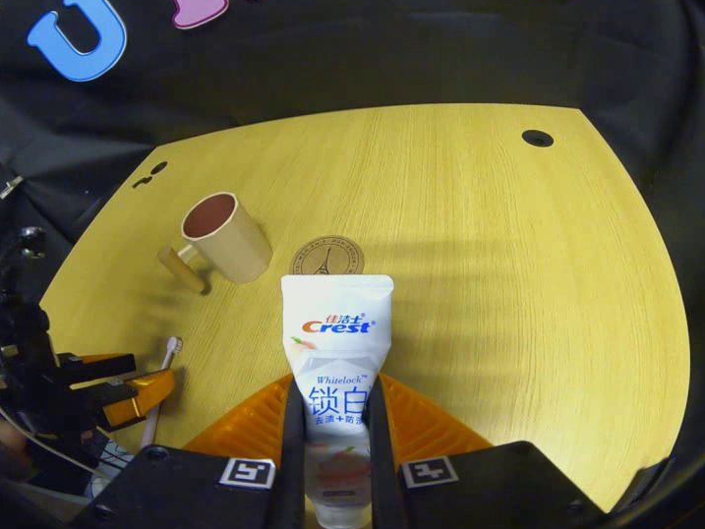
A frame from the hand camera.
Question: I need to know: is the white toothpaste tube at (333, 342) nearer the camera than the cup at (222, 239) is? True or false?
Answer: true

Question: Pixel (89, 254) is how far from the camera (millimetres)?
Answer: The camera is 528 mm from pixel (89, 254).

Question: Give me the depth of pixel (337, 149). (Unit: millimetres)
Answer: Pixel (337, 149) sits about 507 mm away.

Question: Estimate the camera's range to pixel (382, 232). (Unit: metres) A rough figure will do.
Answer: Pixel (382, 232) sits about 0.37 m away.

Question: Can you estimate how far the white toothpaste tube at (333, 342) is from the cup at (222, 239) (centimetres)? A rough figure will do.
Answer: My estimate is 24 cm.

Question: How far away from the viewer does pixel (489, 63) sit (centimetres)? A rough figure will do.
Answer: Roughly 41 cm.

